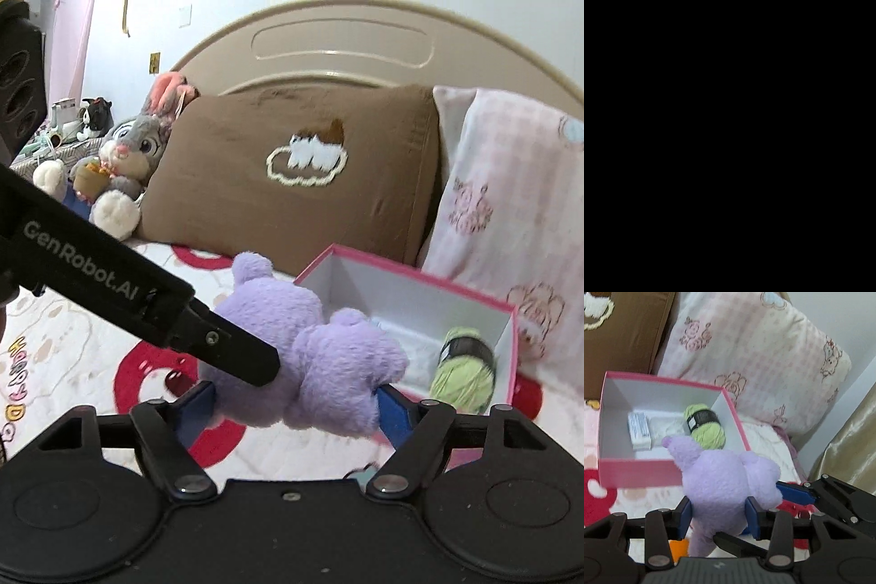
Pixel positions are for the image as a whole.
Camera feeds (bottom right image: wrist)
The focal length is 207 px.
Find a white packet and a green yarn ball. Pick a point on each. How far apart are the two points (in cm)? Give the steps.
White packet: pixel (639, 432), depth ≈ 42.0 cm
Green yarn ball: pixel (706, 426), depth ≈ 45.4 cm
Gap in the image plane ≈ 14.4 cm
Depth gap = 45.4 − 42.0 = 3.4 cm
Distance = √(gap in the image plane² + depth gap²) = √(14.4² + 3.4²) = 14.8 cm
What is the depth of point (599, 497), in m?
0.330
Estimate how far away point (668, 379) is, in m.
0.424
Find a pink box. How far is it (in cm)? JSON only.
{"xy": [639, 473], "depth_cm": 32.6}
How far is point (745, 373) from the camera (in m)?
0.533
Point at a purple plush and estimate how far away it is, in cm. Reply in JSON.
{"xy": [724, 487], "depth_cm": 14.4}
